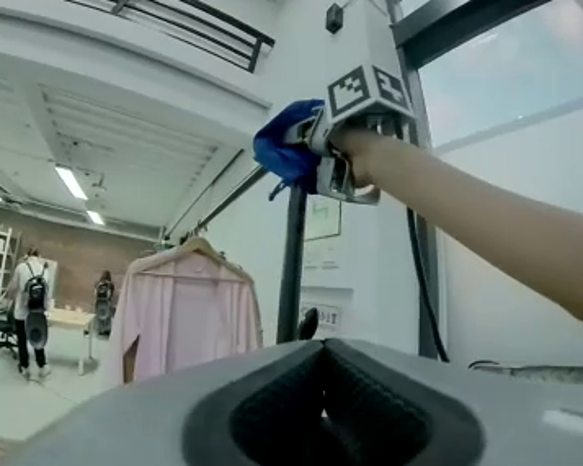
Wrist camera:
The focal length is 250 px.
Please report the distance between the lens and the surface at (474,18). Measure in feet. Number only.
2.5
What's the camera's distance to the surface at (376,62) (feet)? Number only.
3.0
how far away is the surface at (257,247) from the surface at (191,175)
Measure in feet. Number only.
7.3
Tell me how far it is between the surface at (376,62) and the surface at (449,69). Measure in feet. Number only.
1.3
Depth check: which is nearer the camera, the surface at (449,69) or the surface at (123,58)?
surface at (449,69)
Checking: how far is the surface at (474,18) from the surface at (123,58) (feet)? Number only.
6.8
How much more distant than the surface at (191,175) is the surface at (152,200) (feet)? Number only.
2.7
